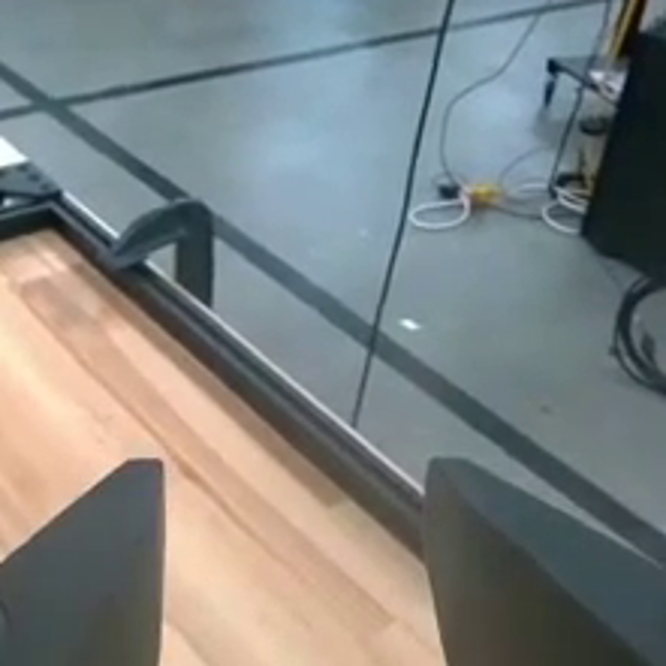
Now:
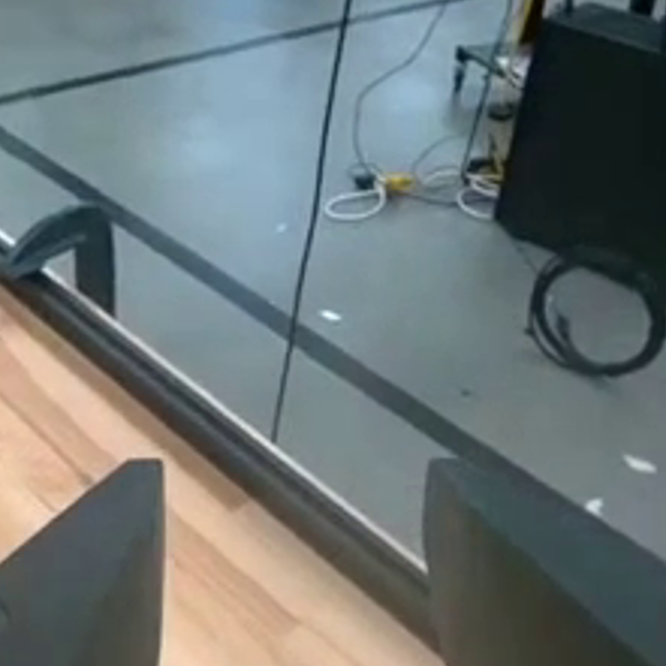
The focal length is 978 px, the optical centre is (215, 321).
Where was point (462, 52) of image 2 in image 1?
[554, 64]
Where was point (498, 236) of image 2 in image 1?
[585, 252]
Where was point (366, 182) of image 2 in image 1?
[450, 192]
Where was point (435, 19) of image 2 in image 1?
[527, 30]
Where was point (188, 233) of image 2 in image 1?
[269, 236]
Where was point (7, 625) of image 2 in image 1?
on the gripper
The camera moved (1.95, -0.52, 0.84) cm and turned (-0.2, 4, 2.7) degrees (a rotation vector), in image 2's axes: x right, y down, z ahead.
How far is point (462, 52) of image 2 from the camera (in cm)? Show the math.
Same point in image 1: (554, 64)
Lens distortion: small
Corrected for the turn = (554, 64) rotated by (0.2, -4, -2.7) degrees = (467, 52)
Parallax in x = 467 - 462 = 5 px, too small to triangulate
Estimated depth: about 343.3 cm
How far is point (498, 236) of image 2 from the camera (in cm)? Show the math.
Same point in image 1: (585, 252)
Lens distortion: small
Corrected for the turn = (585, 252) rotated by (0.2, -4, -2.7) degrees = (505, 235)
Parallax in x = 505 - 498 = 7 px, too small to triangulate
Estimated depth: about 257.1 cm
